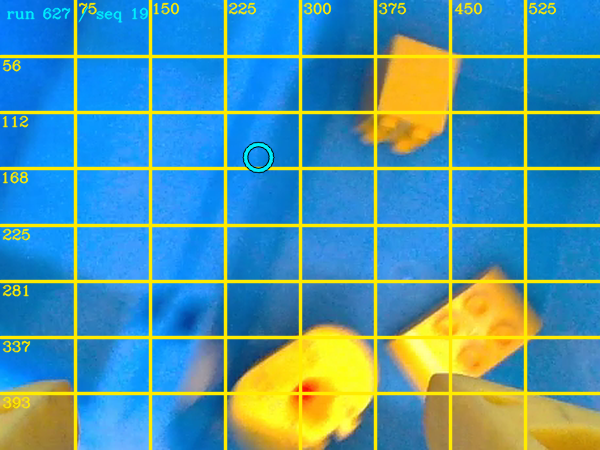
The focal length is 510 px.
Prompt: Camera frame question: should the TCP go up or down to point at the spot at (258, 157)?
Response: up

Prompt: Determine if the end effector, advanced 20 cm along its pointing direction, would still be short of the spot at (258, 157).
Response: no

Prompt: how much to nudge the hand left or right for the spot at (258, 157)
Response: right 0.3 cm

